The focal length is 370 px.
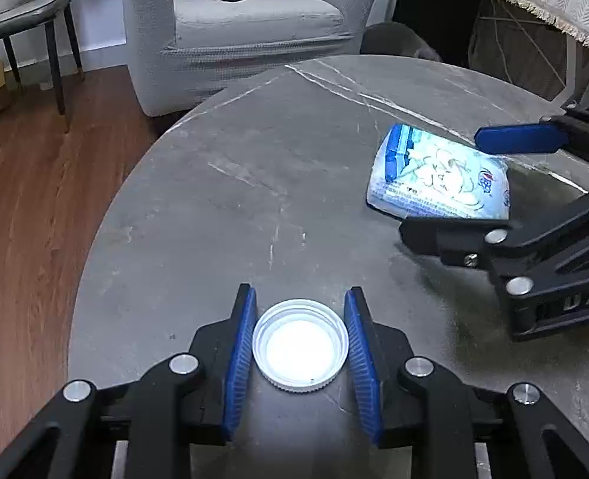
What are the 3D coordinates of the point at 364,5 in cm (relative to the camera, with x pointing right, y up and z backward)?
(19.9, 66.3, -87.1)

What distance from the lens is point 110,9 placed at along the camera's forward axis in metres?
1.110

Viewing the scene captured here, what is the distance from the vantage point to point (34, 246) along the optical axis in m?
0.726

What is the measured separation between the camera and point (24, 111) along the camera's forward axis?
3.513 feet

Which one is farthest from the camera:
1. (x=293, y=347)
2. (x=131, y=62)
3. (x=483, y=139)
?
(x=131, y=62)

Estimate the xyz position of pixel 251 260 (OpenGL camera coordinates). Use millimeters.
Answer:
(-18, -9, -149)

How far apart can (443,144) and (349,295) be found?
10.9 centimetres

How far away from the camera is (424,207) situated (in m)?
0.162

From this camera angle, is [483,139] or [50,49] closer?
[483,139]

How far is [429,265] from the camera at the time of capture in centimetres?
15.6

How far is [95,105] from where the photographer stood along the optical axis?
1.109 meters

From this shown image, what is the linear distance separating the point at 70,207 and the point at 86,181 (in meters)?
0.098

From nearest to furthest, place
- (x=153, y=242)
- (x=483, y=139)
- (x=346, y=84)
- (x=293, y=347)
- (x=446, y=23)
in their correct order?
1. (x=293, y=347)
2. (x=153, y=242)
3. (x=483, y=139)
4. (x=346, y=84)
5. (x=446, y=23)

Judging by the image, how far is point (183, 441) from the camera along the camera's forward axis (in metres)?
0.064

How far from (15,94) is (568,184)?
1.763 meters

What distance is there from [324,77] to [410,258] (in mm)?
169

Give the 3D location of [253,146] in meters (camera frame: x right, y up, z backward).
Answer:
(-0.023, 0.051, -0.196)

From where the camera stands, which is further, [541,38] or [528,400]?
[541,38]

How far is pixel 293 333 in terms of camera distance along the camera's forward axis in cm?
12.6

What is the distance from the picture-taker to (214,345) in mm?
94

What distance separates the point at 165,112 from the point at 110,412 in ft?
3.223

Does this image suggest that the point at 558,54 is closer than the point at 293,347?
No

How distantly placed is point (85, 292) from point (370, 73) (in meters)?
0.260
